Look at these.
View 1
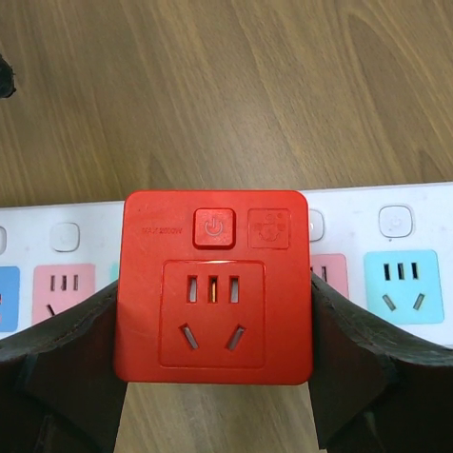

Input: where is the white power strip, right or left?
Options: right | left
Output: left
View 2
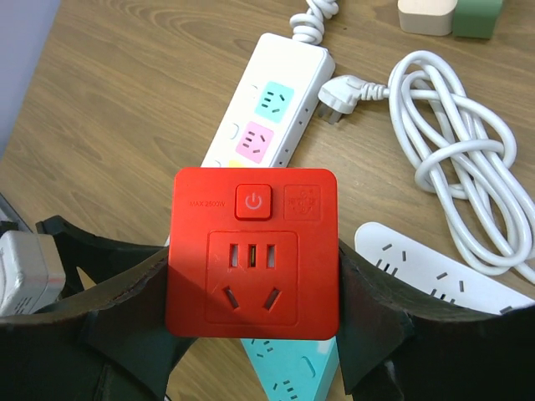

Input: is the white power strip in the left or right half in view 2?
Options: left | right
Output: right
